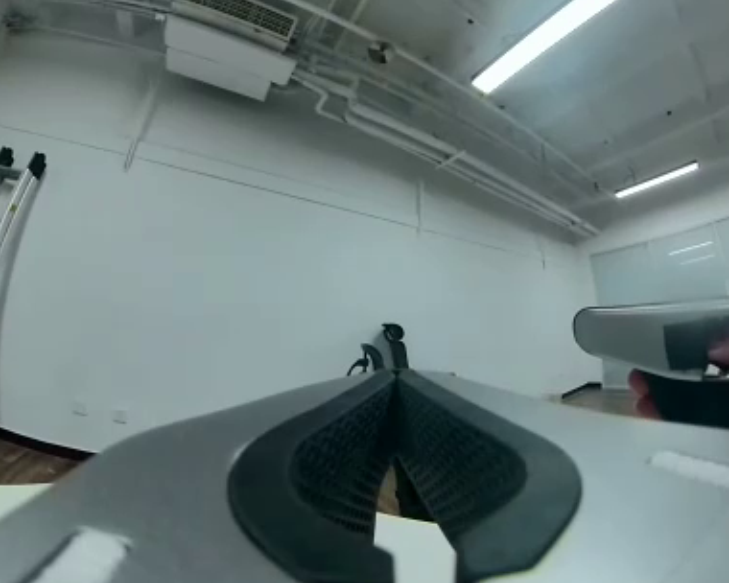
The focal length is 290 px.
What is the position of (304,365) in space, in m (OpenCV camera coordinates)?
(-2.036, 2.503, 9.896)

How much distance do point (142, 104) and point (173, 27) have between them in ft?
10.53

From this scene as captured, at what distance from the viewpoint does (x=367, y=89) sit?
10.63m

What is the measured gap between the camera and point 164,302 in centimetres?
824.1

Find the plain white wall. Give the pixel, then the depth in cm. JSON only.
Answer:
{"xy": [217, 267], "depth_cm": 906.2}

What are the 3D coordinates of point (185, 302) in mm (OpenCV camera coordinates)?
(-5525, 454, 8519)

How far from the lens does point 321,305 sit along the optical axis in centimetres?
1042.5

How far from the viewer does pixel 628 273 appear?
628.85 inches

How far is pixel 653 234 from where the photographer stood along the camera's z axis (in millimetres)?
14169

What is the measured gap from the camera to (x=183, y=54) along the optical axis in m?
7.14

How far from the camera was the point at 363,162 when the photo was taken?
1191.9cm

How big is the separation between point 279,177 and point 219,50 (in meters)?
4.84

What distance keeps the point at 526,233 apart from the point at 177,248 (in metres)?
18.26

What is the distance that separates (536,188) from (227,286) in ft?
57.91

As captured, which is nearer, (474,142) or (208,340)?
(208,340)

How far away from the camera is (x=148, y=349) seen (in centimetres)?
789.3
